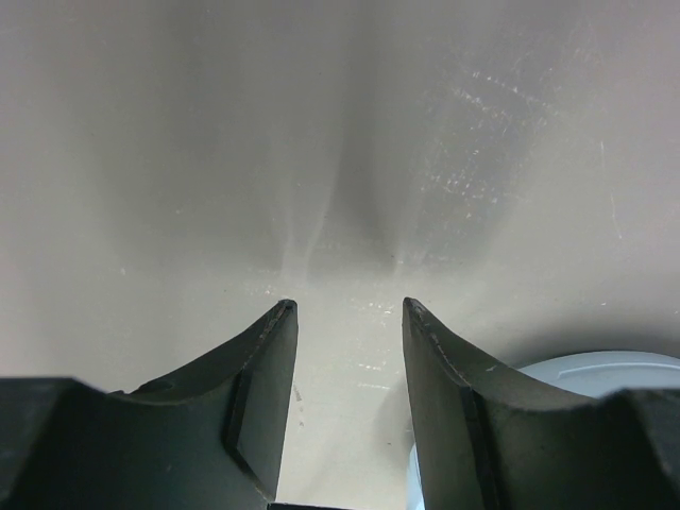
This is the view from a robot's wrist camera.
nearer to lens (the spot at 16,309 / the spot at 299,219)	The spot at 299,219
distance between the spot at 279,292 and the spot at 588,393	137 mm
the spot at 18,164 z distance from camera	130 mm
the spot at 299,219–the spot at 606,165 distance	101 mm
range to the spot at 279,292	169 mm
